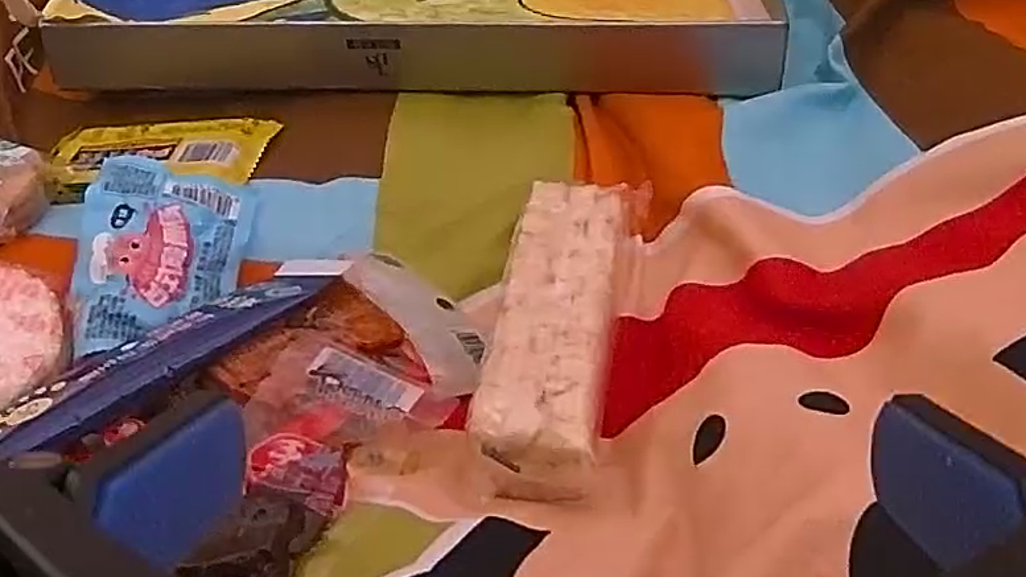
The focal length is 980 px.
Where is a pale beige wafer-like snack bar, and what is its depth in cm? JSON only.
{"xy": [538, 395], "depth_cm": 27.0}
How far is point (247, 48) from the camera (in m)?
0.414
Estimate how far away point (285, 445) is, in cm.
25.8
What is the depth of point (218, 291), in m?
0.339
